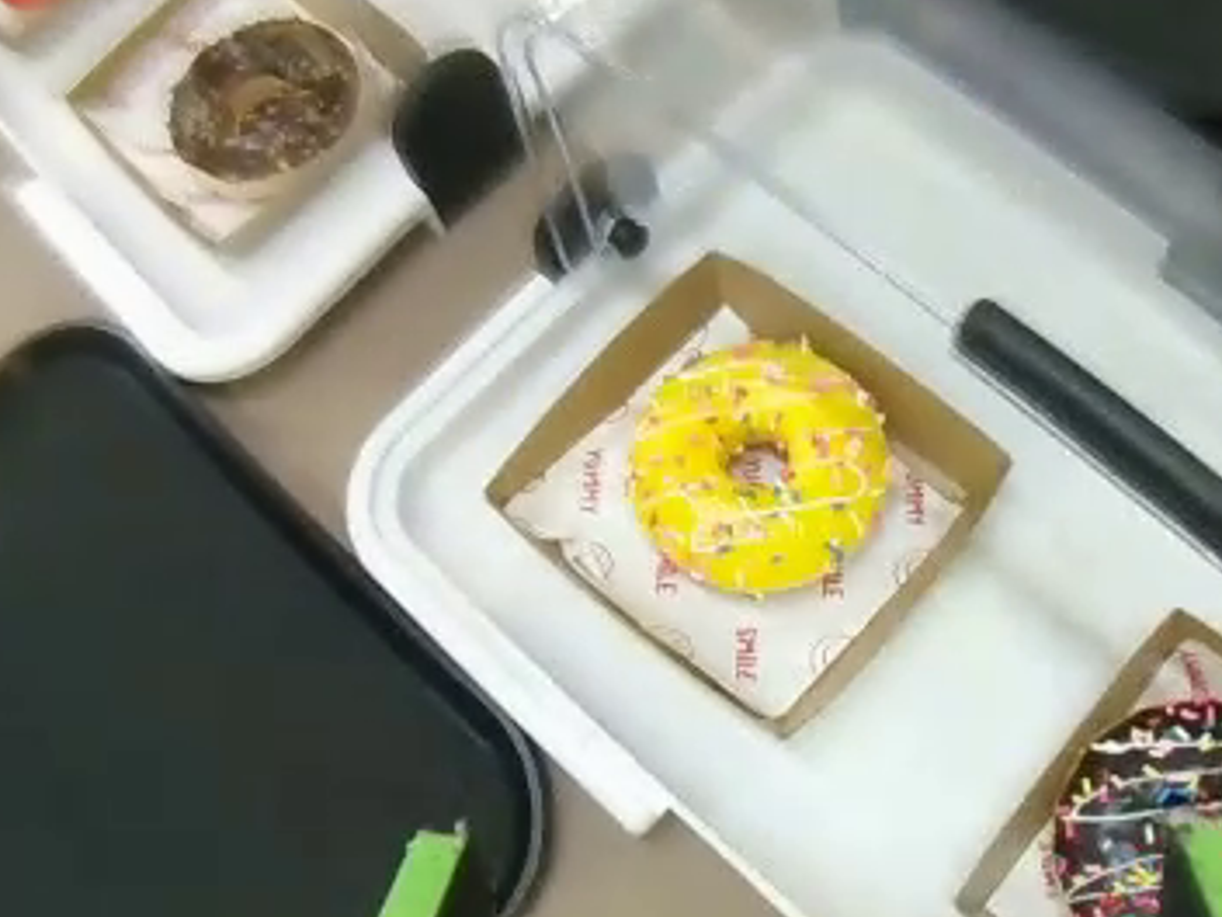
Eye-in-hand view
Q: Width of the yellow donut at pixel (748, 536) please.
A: 8.9cm or so.
